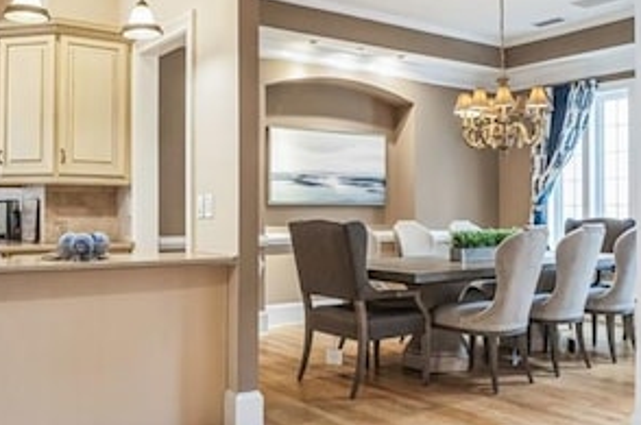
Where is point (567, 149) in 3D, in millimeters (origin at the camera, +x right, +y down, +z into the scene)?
(2700, -705, 7957)

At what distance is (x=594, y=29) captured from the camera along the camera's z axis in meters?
7.27

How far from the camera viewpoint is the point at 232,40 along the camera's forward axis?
140 inches

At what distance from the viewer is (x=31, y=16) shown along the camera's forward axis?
347cm

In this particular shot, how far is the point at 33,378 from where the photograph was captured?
10.0 feet

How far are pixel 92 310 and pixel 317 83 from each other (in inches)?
178

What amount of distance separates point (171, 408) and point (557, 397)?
238 cm

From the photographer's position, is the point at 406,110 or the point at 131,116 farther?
the point at 406,110

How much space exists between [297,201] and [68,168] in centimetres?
289

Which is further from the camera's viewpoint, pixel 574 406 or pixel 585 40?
pixel 585 40

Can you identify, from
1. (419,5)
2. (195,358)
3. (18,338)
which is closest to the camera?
(18,338)

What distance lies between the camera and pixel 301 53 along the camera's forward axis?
266 inches

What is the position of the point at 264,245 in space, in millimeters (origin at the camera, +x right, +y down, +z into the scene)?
(-540, 304, 6614)

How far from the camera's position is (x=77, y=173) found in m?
4.58

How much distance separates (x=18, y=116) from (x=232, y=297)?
2090mm

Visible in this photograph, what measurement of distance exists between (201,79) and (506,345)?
11.0ft

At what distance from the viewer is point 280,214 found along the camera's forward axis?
22.9 feet

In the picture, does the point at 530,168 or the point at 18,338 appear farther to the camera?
the point at 530,168

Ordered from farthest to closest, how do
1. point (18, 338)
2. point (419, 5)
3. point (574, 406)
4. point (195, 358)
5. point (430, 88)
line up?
point (430, 88)
point (419, 5)
point (574, 406)
point (195, 358)
point (18, 338)

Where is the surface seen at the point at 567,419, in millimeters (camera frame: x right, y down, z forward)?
(1338, 1128, 3988)

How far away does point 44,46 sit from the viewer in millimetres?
4467

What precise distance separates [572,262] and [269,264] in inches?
116

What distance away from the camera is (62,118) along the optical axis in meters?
4.51
